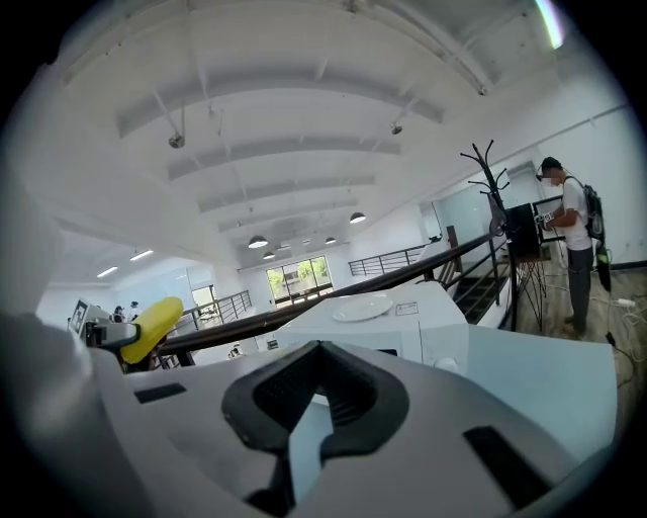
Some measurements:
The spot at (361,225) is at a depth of 6.497m.
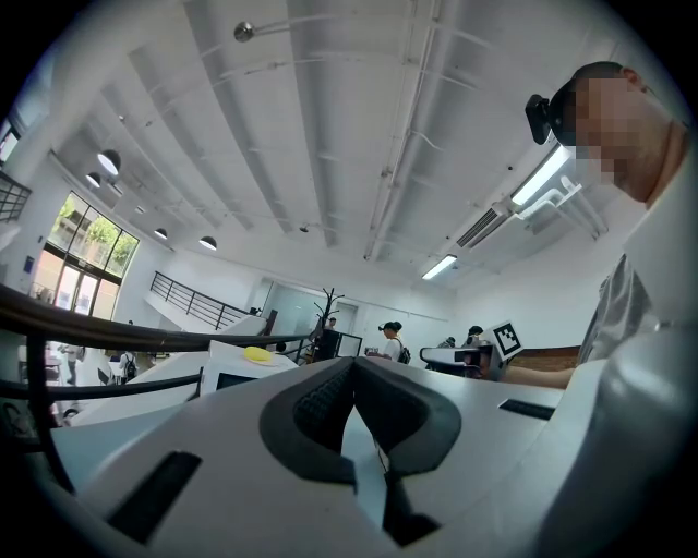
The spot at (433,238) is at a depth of 3.185m.
